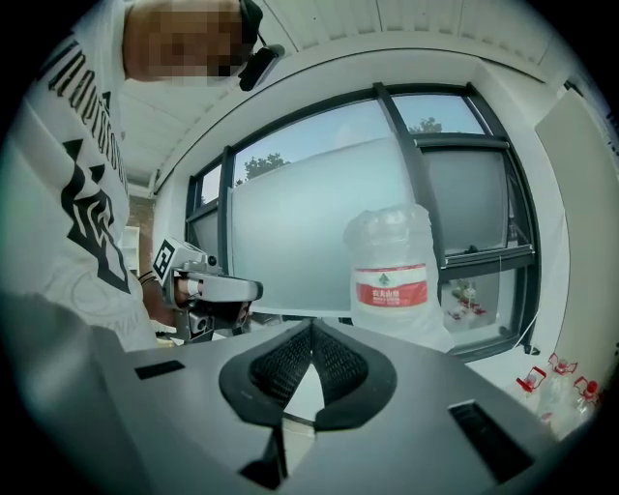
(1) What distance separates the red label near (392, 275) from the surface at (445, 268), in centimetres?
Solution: Approximately 66.8 cm.
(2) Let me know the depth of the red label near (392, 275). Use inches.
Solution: Around 12.7 in.
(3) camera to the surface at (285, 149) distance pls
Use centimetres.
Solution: Around 120.1 cm.
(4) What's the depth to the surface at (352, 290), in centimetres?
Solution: Approximately 45.2 cm.
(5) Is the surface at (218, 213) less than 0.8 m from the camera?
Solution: nope
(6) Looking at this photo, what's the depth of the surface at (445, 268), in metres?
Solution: Estimated at 0.661 m.
